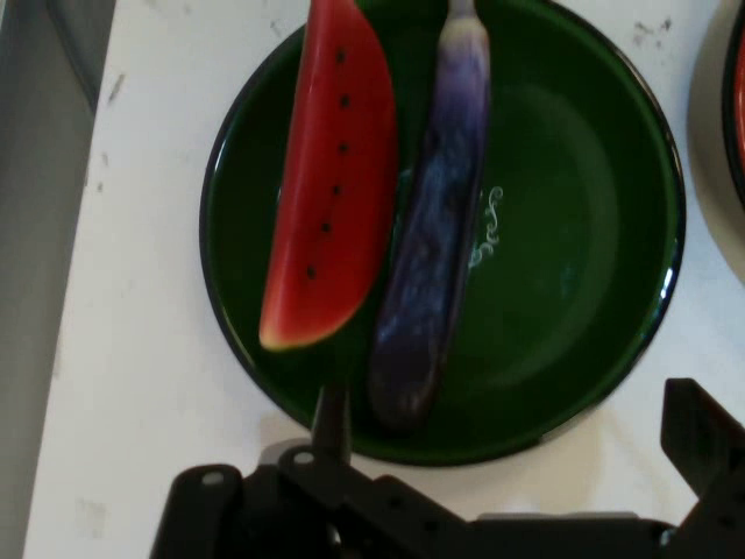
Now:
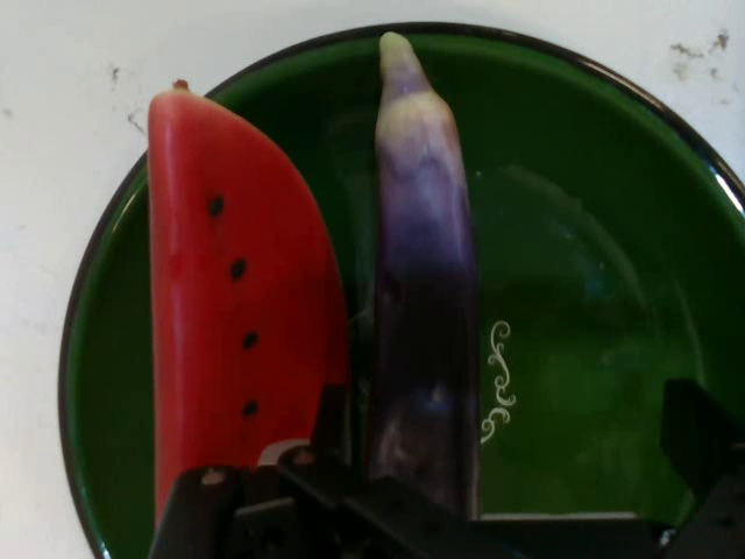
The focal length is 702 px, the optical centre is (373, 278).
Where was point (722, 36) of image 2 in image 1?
[667, 22]
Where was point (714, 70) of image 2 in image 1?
[659, 42]
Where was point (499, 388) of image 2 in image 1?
[489, 230]
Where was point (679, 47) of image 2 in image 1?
[639, 24]
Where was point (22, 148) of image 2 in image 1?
[194, 36]
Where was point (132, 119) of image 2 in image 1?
[273, 25]
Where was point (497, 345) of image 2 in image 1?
[492, 203]
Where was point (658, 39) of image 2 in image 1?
[627, 18]
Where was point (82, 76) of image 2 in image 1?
out of view
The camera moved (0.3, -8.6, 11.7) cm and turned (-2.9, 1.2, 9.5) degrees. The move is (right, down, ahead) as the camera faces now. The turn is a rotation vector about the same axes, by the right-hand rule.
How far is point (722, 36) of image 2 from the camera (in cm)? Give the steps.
In image 1: (667, 22)
Lens distortion: small
Corrected for the turn = (667, 22) rotated by (2.9, -1.2, -9.5) degrees = (606, -62)
Disparity in x = 606 - 722 = -116 px
Pixels from centre = 606 - 373 = 233 px
Depth = (focal length × move right - pixels from centre × move ahead) / disparity = (702 × 0.3 - 233 × 11.7) / (-116) = (210.6 - 2726.1) / (-116) = -2515.5 / (-116) = 21.7 cm
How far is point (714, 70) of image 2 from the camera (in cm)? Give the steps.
In image 1: (659, 42)
Lens distortion: small
Corrected for the turn = (659, 42) rotated by (2.9, -1.2, -9.5) degrees = (601, -40)
Disparity in x = 601 - 714 = -113 px
Pixels from centre = 601 - 373 = 228 px
Depth = (focal length × move right - pixels from centre × move ahead) / disparity = (702 × 0.3 - 228 × 11.7) / (-113) = (210.6 - 2667.6) / (-113) = -2457 / (-113) = 21.7 cm
